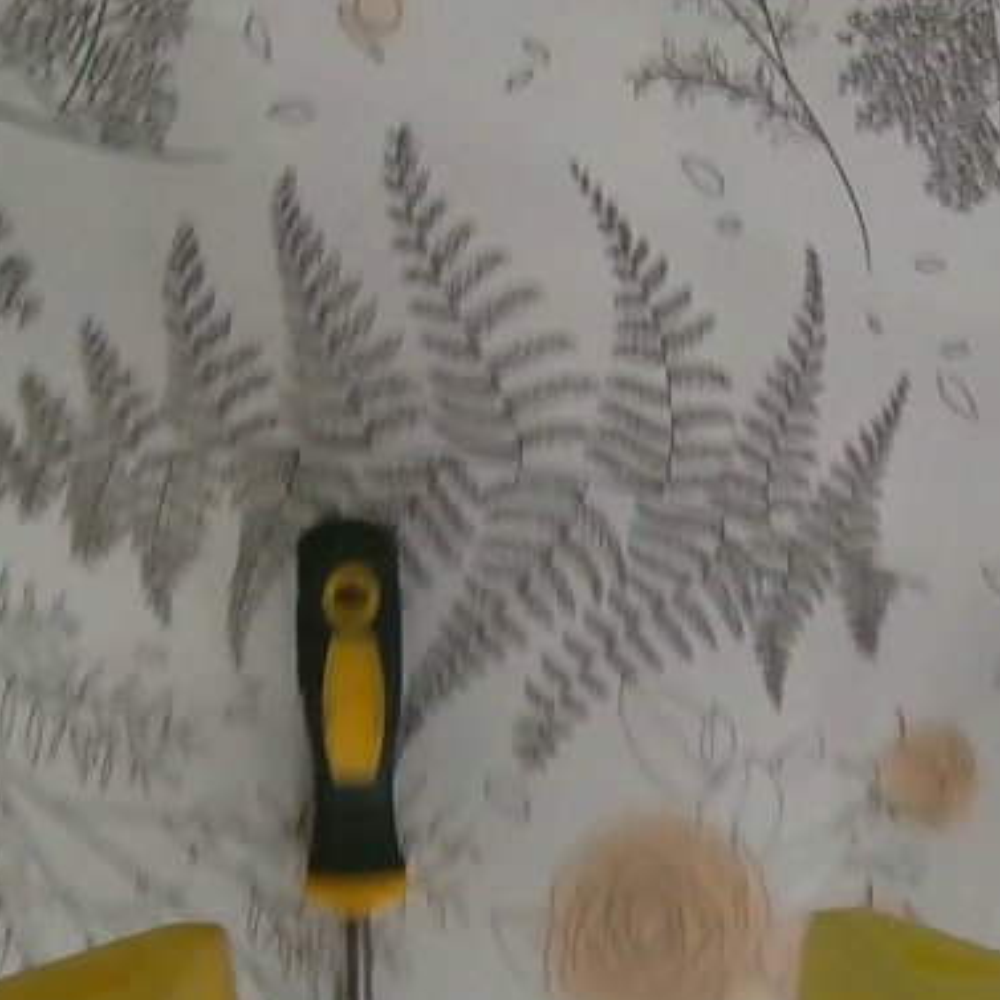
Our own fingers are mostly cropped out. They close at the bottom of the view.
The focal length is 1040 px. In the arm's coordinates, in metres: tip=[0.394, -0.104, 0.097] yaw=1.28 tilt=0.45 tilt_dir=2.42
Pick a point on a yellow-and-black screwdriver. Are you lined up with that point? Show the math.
Yellow-and-black screwdriver: at (351, 722)
Spot straight below the gripper: (419, 777)
Offset right in the image ~ -0.012 m
Offset up in the image ~ 0.012 m
Image right, in the arm's axes = (cos(yaw), sin(yaw)) = (cos(1.28), sin(1.28)) = (0.287, 0.958)
Image up, in the arm's axes = (-sin(yaw), cos(yaw)) = (-0.958, 0.287)
Move = offset right * image right + offset up * image up = -0.012 * (0.287, 0.958) + 0.012 * (-0.958, 0.287) = (-0.015, -0.008) m
New position = tip + move = (0.394, -0.104) + (-0.015, -0.008) = (0.379, -0.112) m
Length of the move = sqrt((-0.015)**2 + (-0.008)**2) = 0.017 m
Lined up (within 0.02 m)? 0.017 < 0.02, so yes
